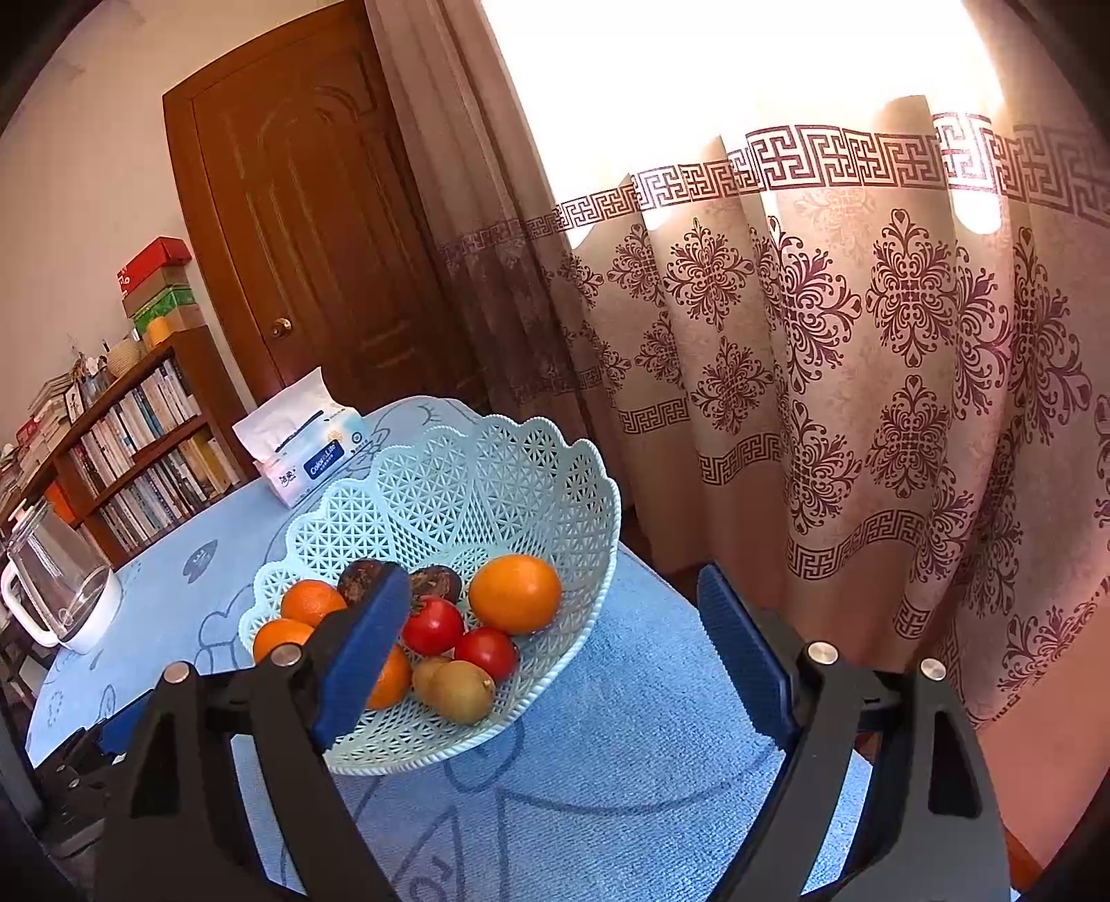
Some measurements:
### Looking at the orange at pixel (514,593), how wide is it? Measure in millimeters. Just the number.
40

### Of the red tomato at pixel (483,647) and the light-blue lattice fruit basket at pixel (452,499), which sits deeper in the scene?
light-blue lattice fruit basket

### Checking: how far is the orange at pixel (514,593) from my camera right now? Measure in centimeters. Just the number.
17.7

